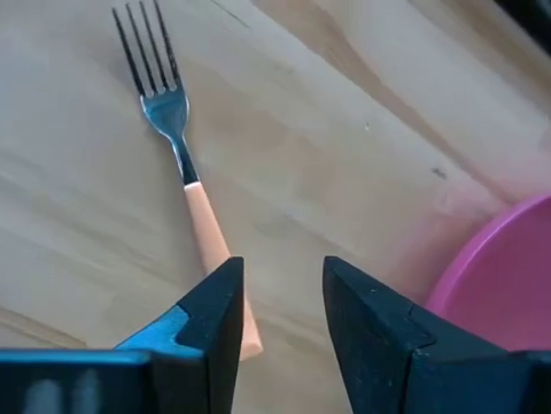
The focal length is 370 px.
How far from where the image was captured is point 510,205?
27.4 cm

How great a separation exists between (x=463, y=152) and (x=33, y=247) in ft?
0.887

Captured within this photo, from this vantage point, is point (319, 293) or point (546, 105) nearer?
point (319, 293)

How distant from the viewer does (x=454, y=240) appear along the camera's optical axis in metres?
0.267

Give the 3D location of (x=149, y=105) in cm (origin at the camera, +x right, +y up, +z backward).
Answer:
(-6.8, 5.5, -19.6)

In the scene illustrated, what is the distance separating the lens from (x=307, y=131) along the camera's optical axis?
224 mm

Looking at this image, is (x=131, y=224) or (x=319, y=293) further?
(x=319, y=293)

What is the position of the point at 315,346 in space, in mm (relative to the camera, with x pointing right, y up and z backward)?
(26, -94, -251)

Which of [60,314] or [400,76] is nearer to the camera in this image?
[60,314]

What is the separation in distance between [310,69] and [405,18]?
0.068m

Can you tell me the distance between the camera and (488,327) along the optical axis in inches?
11.08

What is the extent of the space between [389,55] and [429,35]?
0.098ft

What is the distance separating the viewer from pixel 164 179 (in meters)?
0.206

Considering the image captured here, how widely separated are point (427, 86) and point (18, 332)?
0.930 ft

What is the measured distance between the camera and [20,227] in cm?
18.9

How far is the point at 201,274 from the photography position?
0.221 m

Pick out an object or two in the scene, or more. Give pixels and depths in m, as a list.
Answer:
- fork [180, 163]: 0.204 m

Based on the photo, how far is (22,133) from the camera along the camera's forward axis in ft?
0.599
